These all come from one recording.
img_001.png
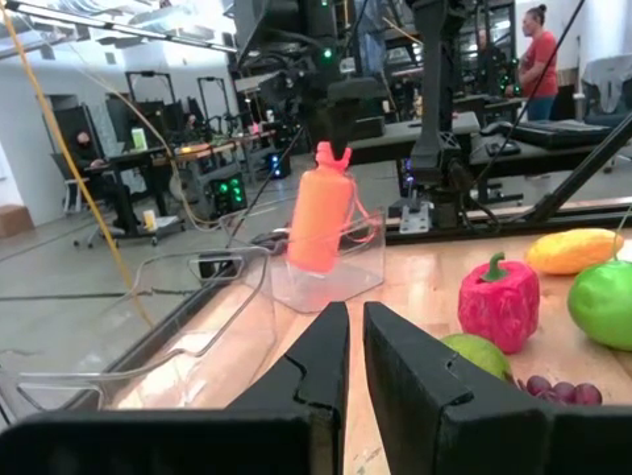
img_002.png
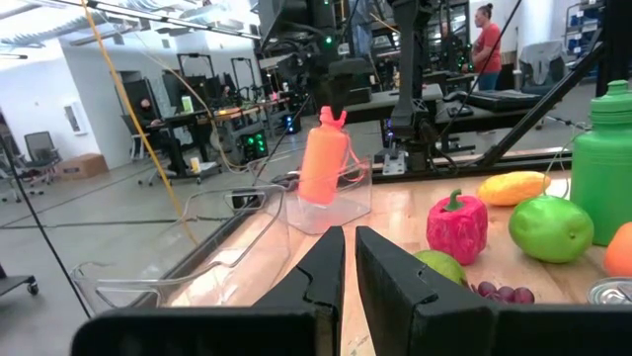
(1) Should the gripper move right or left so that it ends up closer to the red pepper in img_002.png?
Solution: right
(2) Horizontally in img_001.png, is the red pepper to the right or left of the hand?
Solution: right
